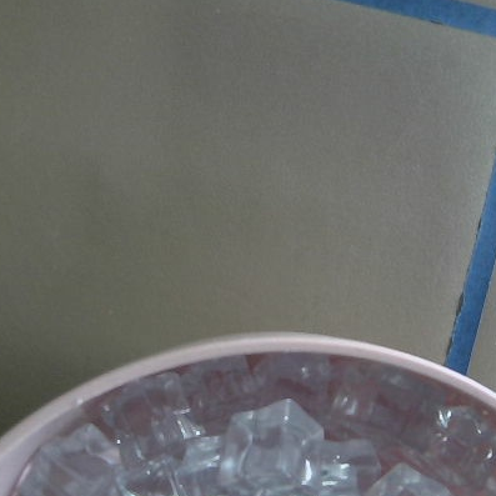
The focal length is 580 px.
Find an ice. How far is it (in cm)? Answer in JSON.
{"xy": [270, 440], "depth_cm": 17.1}
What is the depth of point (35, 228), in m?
0.23
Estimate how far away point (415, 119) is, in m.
0.23
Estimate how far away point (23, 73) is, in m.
0.22
